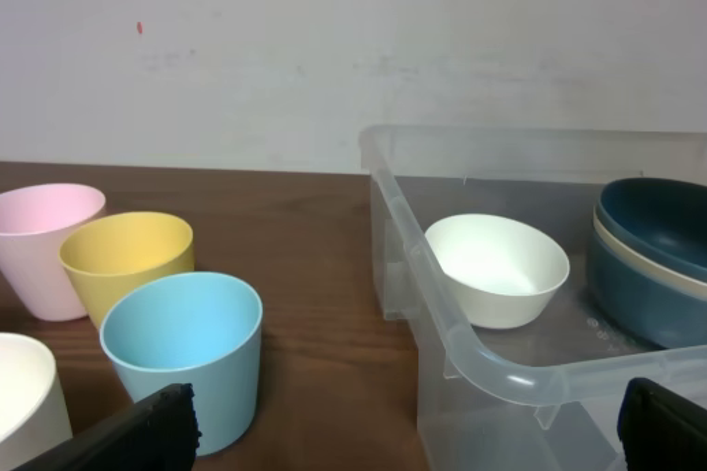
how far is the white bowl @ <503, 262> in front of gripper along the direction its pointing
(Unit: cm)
29.3 cm

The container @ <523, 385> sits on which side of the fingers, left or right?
Right

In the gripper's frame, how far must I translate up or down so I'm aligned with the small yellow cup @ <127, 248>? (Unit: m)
Down by 0.066 m

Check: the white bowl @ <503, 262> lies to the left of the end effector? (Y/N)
N

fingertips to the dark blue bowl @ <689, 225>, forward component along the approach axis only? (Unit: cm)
31.8 cm

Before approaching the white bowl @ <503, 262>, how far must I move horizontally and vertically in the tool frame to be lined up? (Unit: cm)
Right by 9.6 cm, then down by 12.1 cm

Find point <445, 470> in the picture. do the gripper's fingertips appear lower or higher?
Higher

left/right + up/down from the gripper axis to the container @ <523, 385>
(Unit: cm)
Right by 4.3 cm, then down by 3.6 cm

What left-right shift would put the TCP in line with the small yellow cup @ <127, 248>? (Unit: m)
Left by 0.193 m

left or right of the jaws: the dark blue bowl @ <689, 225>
Right

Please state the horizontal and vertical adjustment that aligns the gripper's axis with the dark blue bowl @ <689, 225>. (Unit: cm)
Right by 27.7 cm, then down by 9.4 cm

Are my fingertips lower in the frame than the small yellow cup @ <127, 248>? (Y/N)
Y

